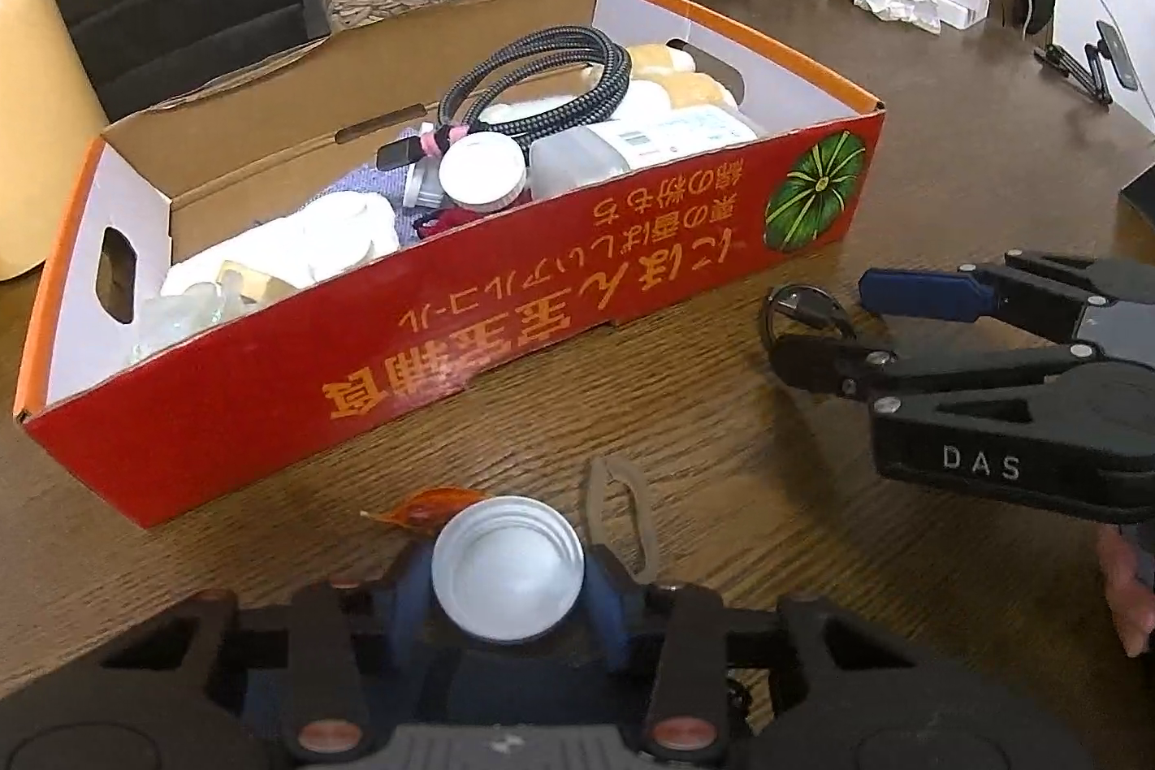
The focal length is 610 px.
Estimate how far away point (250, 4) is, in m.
0.371
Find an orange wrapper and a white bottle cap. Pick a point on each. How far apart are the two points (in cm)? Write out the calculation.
Orange wrapper: at (432, 505), depth ≈ 17.7 cm
White bottle cap: at (507, 567), depth ≈ 15.1 cm
Gap across the image ≈ 2.5 cm
Depth gap = 17.7 - 15.1 = 2.6 cm
Straight-line distance = sqrt(gap across the image^2 + depth gap^2) = sqrt(2.5^2 + 2.6^2) = 3.6 cm
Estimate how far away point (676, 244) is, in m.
0.198
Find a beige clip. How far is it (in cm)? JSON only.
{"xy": [624, 508], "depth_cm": 18.2}
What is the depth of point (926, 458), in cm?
11.8
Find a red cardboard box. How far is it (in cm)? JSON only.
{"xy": [481, 347], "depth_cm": 19.6}
